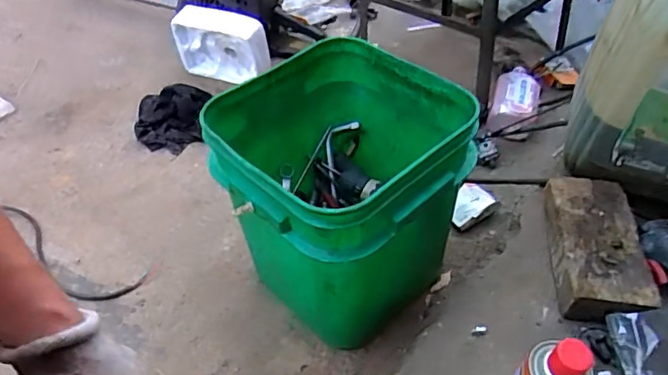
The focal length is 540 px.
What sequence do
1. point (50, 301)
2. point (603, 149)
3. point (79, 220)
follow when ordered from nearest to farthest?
point (50, 301)
point (603, 149)
point (79, 220)

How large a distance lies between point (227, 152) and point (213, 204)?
1.222ft

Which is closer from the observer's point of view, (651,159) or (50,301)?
(50,301)

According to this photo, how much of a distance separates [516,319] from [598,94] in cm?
29.4

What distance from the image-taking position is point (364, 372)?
0.745m

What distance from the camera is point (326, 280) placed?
63.7cm

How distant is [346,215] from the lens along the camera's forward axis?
539mm

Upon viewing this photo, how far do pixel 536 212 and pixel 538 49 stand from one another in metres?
0.573

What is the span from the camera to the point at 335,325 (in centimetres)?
76.5

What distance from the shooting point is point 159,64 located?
122.5 cm

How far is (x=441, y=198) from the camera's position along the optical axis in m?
0.645

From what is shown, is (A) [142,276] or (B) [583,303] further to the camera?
(A) [142,276]

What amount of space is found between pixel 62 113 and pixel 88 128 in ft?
0.320

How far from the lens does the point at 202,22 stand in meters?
1.128

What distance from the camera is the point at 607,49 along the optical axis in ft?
2.070

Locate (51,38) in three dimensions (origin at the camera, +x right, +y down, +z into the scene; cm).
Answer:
(-72.1, -38.1, 137.3)

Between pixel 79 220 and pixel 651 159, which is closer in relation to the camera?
pixel 651 159

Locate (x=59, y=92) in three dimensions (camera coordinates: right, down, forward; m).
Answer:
(-0.639, -0.221, 1.254)

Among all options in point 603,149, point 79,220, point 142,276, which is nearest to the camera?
point 603,149

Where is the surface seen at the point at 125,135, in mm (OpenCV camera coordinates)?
(-436, -110, 1122)

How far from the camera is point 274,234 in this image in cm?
64.4

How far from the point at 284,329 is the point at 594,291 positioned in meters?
0.426

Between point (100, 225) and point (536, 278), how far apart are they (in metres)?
0.740
